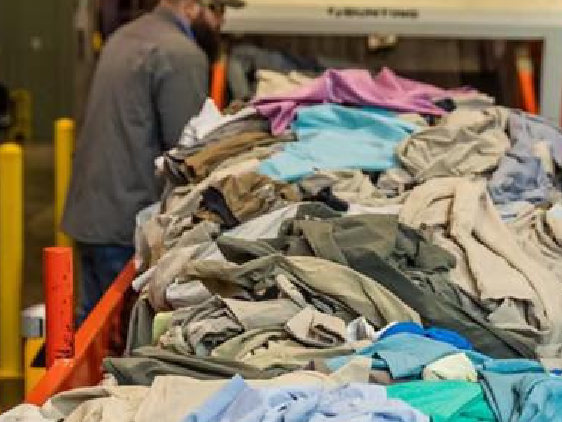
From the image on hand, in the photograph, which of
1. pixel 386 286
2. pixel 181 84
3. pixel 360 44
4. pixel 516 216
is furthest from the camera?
pixel 360 44

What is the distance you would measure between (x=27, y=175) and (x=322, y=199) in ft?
38.6

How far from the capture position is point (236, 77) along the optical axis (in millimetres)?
7821

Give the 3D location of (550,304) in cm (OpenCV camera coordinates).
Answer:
(62, 21, 399)

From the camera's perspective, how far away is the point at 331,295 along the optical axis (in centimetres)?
385

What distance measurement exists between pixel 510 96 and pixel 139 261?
3.79 m

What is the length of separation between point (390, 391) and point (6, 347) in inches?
200

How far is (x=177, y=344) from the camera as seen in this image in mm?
3749

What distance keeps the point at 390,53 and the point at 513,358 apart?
5.31 m

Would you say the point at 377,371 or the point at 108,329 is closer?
the point at 377,371

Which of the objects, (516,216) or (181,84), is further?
(181,84)

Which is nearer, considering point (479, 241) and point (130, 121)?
point (479, 241)

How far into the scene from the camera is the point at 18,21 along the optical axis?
1908 cm

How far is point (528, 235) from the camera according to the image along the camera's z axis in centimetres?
461

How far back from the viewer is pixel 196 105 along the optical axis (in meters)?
6.98

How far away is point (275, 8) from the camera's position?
770 cm

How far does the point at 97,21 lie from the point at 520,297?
20.7m

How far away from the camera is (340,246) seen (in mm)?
4152

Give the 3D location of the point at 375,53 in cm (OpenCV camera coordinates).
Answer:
(48, -80, 889)

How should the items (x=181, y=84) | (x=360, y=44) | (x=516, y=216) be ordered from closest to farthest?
(x=516, y=216)
(x=181, y=84)
(x=360, y=44)

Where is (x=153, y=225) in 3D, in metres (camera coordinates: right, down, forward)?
(-0.35, 0.04, 4.96)

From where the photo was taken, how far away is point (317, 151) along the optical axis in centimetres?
529

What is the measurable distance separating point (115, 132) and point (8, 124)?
36.3 feet
